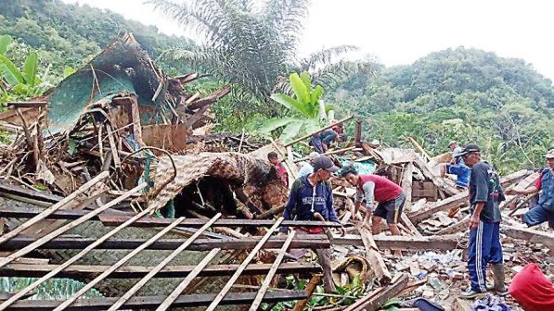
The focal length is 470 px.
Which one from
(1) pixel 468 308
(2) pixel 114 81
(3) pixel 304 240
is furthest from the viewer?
(2) pixel 114 81

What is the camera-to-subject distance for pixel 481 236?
4.91 meters

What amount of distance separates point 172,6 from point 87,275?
14.5 meters

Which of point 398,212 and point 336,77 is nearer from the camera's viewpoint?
point 398,212

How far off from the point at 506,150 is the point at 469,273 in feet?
52.0

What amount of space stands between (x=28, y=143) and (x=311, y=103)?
6.91 meters

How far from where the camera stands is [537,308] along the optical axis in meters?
3.19

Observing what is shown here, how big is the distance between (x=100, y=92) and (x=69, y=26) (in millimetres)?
21383

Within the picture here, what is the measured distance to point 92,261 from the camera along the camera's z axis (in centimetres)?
310

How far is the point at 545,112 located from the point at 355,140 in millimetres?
22071

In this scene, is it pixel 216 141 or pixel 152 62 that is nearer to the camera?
pixel 152 62

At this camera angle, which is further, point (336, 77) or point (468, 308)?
point (336, 77)

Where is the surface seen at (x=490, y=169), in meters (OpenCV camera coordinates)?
(2.19, 0.14, 4.86)

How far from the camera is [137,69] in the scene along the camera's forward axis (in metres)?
7.21

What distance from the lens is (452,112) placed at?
24.8m

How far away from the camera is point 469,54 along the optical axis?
36688 millimetres

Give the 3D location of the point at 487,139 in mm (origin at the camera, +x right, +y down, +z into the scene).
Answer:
(7938, -610, 17875)

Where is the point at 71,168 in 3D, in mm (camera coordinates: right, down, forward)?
(-2294, 144, 5293)

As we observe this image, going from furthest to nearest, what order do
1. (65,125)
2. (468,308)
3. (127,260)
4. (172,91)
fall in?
(172,91)
(65,125)
(468,308)
(127,260)

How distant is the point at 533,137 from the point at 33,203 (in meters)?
20.3

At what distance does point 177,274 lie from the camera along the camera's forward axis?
2.72 meters

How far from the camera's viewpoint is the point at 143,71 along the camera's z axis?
729 cm

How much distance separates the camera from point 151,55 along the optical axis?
21.7 meters
